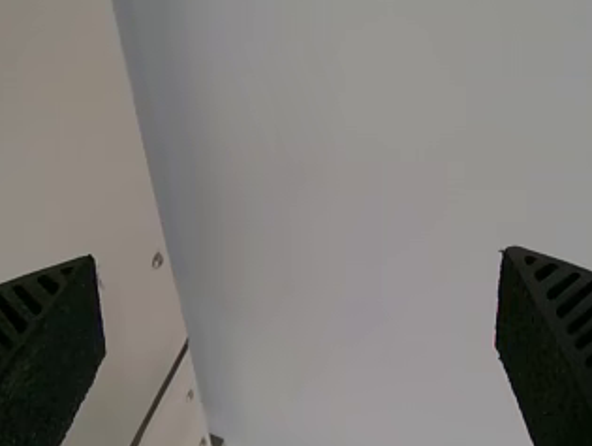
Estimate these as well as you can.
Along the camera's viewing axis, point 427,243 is 0.594 metres out.
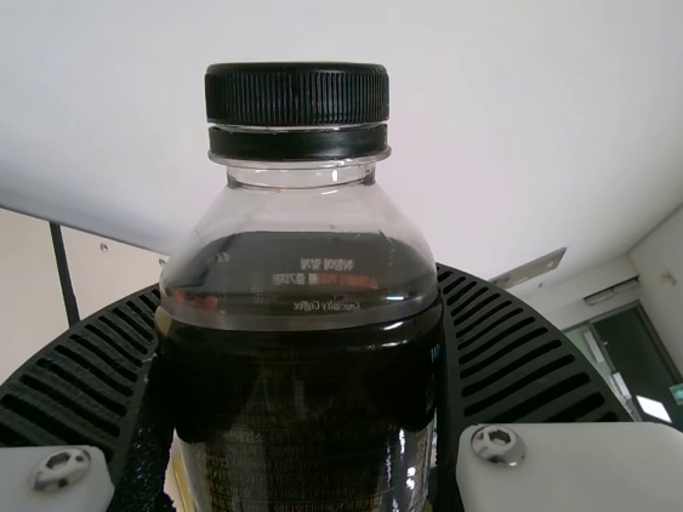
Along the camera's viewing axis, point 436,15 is 0.554 metres out.
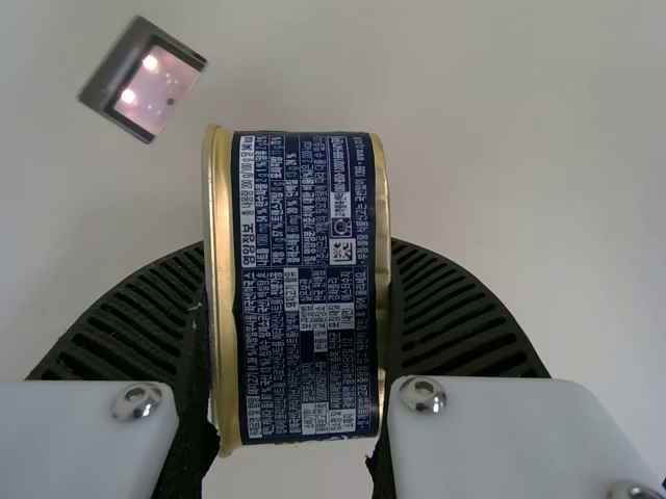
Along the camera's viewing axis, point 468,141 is 0.247 metres out.
